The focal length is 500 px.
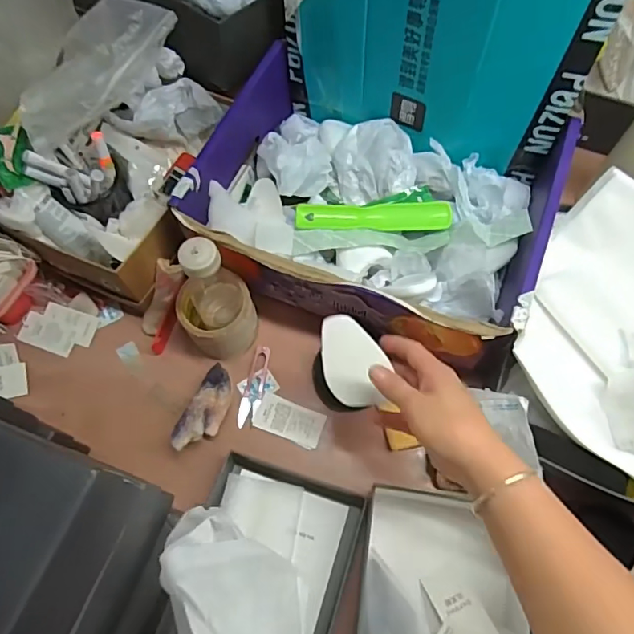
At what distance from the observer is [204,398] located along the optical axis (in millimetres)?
589

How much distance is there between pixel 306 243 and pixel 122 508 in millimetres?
360

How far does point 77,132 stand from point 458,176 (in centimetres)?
50.8

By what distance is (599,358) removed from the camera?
53.5 centimetres

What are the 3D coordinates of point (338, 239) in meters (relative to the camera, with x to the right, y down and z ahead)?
(0.026, -0.094, 0.611)

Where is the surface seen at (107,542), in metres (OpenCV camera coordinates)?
(-0.158, 0.170, 0.379)

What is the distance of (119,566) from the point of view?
41.1 cm

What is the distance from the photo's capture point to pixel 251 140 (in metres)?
0.68

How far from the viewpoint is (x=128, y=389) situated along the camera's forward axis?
0.65 m

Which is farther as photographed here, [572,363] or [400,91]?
[400,91]

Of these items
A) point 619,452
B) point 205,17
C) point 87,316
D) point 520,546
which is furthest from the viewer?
point 87,316

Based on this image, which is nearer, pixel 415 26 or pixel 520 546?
pixel 520 546

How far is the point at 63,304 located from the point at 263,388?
305 millimetres

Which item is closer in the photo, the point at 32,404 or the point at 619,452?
the point at 619,452

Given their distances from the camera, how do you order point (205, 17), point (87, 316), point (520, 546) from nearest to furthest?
point (520, 546)
point (205, 17)
point (87, 316)

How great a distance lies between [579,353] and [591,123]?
377 mm

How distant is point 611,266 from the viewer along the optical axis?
1.935ft

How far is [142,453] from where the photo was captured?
0.61 m

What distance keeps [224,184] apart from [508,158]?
0.37m

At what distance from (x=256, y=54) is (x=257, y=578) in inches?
24.12

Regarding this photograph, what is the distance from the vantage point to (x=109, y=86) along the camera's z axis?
0.60 meters

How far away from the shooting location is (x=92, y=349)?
663 mm

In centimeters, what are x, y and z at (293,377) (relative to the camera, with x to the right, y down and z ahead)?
(-3.0, 7.6, 62.6)
